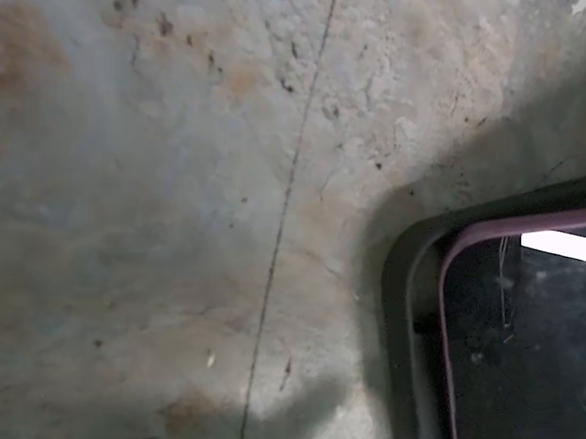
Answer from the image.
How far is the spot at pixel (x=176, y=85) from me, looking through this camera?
0.099 metres
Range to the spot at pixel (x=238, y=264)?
0.104 metres
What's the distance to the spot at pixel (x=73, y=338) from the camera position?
0.096 metres
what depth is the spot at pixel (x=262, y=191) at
0.105 metres
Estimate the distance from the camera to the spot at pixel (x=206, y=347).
0.104 metres
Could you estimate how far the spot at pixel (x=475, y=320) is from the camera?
0.105 metres
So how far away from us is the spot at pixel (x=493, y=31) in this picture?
0.122 metres
